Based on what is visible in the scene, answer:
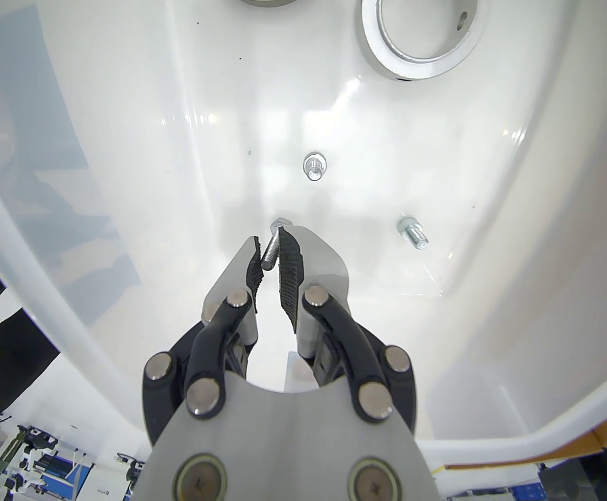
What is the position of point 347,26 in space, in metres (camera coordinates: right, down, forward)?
(0.024, -0.093, 0.091)

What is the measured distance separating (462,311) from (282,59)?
0.683 feet

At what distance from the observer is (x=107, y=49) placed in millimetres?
103

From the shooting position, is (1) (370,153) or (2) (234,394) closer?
(2) (234,394)

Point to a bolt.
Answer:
(270, 252)

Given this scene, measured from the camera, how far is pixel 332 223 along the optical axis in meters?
0.144

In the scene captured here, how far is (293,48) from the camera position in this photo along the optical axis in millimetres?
98

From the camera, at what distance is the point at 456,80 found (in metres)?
0.097

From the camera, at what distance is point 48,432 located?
379.3 centimetres

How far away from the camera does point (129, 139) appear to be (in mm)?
127

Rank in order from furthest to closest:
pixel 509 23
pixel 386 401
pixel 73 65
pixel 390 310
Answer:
pixel 390 310
pixel 73 65
pixel 509 23
pixel 386 401

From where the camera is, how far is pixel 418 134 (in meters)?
0.111

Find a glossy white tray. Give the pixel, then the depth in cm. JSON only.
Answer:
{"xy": [142, 142], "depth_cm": 12.8}

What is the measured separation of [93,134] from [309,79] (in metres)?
0.125

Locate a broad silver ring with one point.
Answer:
(422, 47)

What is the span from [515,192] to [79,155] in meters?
0.258

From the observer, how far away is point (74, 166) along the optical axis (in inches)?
5.45

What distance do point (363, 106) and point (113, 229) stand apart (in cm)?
18.2

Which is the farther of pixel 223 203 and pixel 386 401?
pixel 223 203

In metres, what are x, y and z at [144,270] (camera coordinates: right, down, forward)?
(-0.119, 0.022, 0.184)
